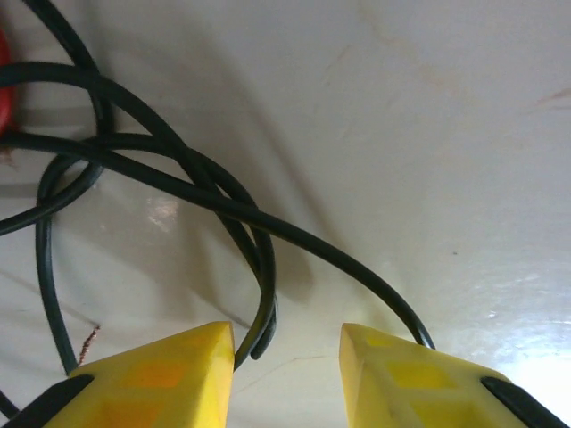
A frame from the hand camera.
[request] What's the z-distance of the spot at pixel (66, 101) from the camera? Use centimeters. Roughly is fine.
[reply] 7 centimeters.
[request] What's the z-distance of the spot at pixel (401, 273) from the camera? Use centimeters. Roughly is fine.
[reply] 9 centimeters.
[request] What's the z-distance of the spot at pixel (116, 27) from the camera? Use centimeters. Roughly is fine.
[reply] 6 centimeters.
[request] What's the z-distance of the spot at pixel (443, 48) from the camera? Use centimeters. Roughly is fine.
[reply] 6 centimeters.
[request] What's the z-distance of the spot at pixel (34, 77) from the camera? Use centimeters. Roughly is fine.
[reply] 6 centimeters.
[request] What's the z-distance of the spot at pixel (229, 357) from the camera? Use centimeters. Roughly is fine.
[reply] 9 centimeters.
